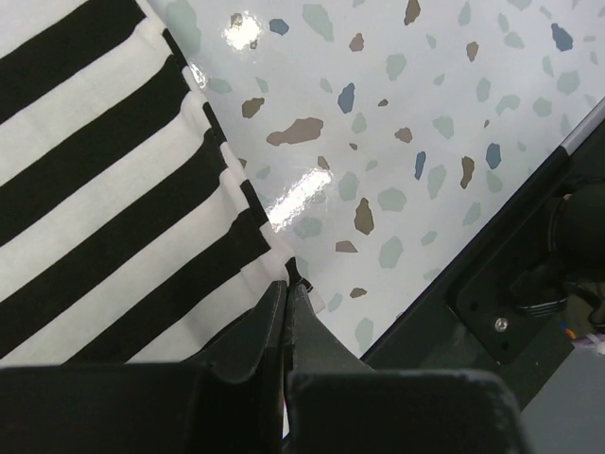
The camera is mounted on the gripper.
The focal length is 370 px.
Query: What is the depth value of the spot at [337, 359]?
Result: approximately 3.0 inches
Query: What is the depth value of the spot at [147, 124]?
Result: approximately 6.7 inches
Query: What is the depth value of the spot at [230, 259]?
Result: approximately 7.4 inches
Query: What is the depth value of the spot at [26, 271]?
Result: approximately 6.4 inches
